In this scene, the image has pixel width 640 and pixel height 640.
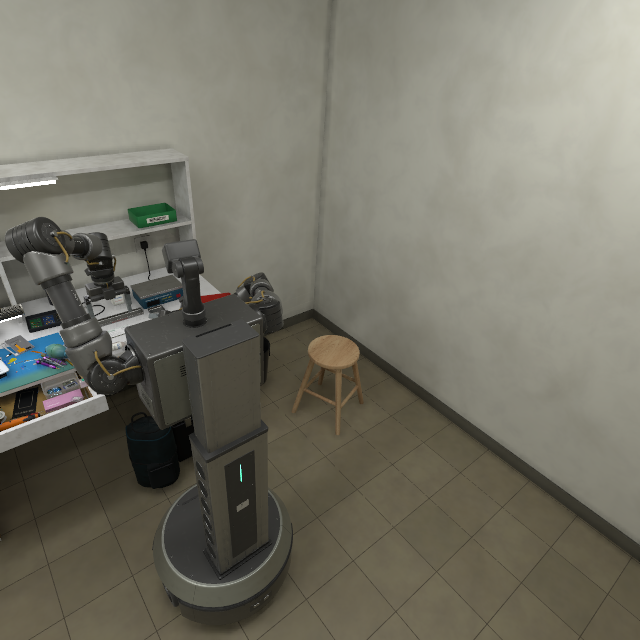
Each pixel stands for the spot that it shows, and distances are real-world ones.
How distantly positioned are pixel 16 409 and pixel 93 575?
77.0 centimetres

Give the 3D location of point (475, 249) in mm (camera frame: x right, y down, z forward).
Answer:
(777, -352, 2206)

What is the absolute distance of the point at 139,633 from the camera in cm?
167.3

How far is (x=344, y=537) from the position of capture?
203.8 cm

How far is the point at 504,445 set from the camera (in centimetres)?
244.5

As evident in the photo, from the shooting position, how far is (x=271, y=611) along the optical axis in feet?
5.785

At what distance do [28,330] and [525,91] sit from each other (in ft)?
7.689

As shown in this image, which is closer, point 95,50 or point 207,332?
point 207,332

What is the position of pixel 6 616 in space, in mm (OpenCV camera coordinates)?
(-1202, 1137, 1694)

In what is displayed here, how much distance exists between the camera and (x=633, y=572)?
6.506 ft

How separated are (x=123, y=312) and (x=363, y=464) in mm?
1454

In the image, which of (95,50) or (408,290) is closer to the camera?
(95,50)

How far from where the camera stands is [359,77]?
244.3 centimetres

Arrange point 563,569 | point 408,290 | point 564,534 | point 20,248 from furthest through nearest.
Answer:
point 408,290 → point 564,534 → point 563,569 → point 20,248

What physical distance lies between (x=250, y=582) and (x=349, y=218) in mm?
2091

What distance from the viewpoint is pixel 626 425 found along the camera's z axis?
189.4 cm

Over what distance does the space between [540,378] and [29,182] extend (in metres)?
2.397

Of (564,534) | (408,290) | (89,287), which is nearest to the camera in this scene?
(89,287)

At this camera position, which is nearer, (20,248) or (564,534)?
(20,248)

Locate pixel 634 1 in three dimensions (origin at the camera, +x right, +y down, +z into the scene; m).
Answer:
(1.034, -1.047, 1.452)

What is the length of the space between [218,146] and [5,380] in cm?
152.5

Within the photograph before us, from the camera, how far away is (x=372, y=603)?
181.0cm

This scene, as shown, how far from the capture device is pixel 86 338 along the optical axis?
1130 mm
